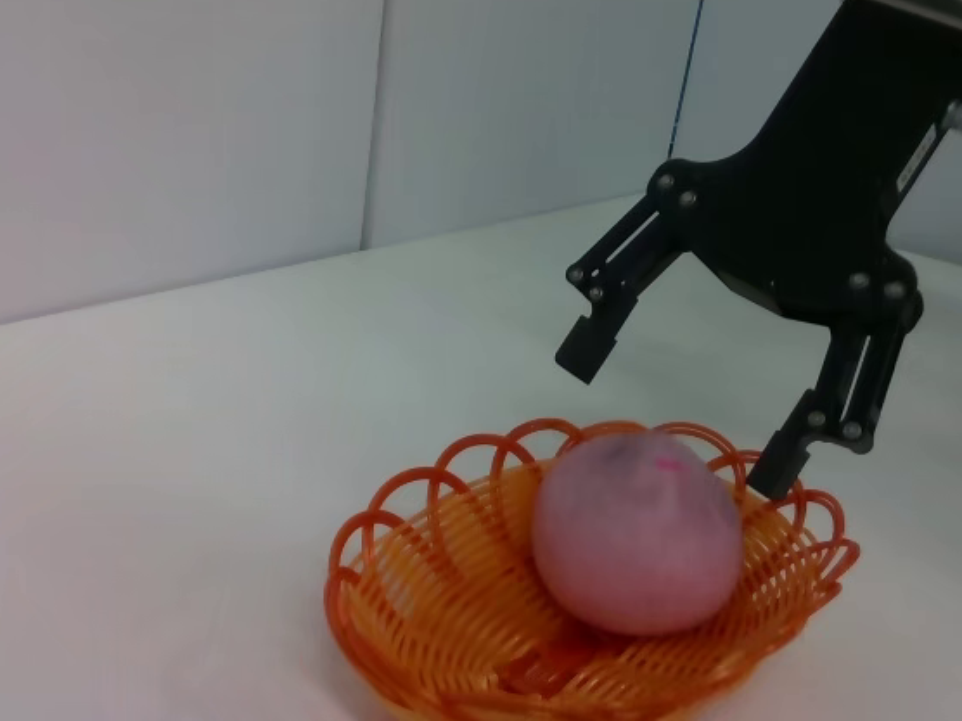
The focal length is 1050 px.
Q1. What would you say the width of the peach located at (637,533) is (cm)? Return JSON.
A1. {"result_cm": 6.4}

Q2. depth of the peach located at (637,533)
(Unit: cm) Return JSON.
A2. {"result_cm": 30.1}

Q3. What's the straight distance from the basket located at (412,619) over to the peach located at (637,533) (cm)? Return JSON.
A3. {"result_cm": 6.8}

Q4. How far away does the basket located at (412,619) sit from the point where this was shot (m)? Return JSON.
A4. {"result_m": 0.295}

